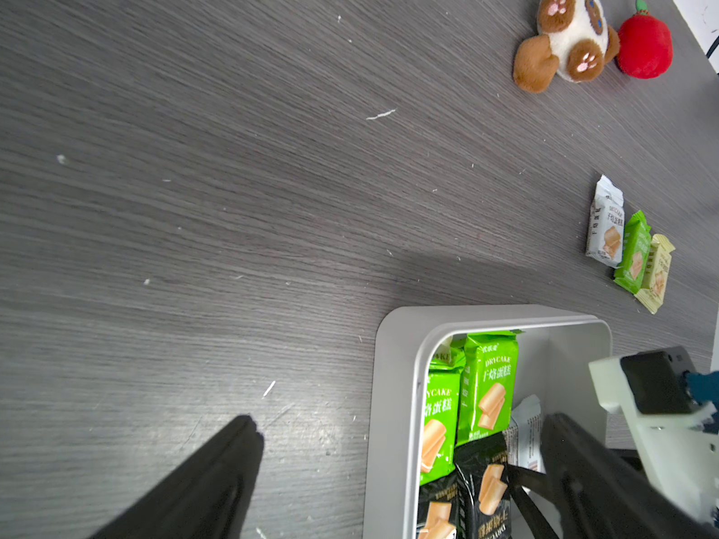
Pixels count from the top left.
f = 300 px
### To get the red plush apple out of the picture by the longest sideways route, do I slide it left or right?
left

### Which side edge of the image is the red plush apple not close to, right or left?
left

